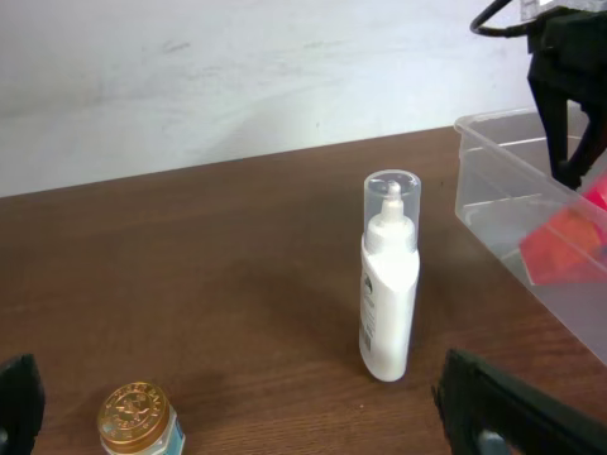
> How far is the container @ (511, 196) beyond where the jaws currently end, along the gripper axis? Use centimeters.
23.4 cm.
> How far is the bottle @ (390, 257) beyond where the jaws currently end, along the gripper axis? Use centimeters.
12.5 cm.
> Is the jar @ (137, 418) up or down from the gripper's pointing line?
Down.
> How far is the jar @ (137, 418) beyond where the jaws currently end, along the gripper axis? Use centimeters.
8.2 cm.
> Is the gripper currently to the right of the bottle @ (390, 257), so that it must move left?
No.
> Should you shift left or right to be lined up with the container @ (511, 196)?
Right.
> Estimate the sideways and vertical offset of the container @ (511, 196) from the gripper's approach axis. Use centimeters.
Right: 21.5 cm, down: 4.8 cm.
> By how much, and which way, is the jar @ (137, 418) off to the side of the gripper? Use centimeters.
Left: 5.7 cm.
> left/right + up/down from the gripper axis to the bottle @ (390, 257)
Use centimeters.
Right: 8.1 cm, down: 4.1 cm.
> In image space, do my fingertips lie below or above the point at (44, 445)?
Above.
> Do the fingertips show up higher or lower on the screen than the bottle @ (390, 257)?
Lower.
